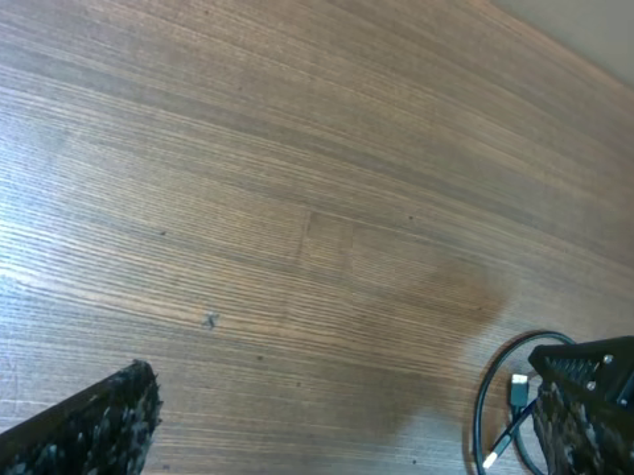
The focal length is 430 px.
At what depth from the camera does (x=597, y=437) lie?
7.0 centimetres

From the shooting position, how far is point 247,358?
0.289 meters

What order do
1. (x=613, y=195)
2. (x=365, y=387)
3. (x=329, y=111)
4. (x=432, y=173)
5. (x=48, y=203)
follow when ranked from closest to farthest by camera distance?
1. (x=48, y=203)
2. (x=365, y=387)
3. (x=329, y=111)
4. (x=432, y=173)
5. (x=613, y=195)

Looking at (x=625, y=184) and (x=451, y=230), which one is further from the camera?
(x=625, y=184)

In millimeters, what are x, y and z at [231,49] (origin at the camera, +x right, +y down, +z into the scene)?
(-63, -141, 326)

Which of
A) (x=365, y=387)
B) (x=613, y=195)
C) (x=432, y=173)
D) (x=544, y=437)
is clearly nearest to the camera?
(x=544, y=437)

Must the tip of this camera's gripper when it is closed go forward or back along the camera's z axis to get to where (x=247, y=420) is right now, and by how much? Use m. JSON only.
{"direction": "forward", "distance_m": 0.187}

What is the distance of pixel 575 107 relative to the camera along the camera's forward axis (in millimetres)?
448

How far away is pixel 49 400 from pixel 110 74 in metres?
0.205

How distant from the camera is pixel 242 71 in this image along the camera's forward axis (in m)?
0.325

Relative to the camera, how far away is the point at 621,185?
1.481 feet

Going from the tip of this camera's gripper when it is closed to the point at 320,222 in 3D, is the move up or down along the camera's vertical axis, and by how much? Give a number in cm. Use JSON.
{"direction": "up", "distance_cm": 4.5}

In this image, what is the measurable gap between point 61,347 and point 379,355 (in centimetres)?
20.5

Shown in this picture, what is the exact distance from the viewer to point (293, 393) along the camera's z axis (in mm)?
294

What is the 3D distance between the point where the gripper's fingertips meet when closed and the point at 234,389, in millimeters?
208

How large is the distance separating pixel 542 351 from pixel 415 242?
12.6 centimetres

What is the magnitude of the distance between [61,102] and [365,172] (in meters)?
0.212

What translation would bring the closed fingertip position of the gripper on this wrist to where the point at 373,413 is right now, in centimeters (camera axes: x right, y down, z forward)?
(3.4, 9.5, 21.5)

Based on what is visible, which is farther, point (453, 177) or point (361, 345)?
point (453, 177)

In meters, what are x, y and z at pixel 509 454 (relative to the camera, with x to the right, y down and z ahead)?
(0.160, 0.181, 0.341)

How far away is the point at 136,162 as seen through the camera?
0.950ft

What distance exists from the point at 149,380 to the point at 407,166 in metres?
0.301

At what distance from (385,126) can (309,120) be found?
0.067m

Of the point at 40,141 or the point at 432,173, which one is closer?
the point at 40,141

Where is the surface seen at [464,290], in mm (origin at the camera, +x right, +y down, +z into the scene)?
(126, 46, 356)

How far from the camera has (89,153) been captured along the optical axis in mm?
281

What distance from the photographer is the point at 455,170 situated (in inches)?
14.79
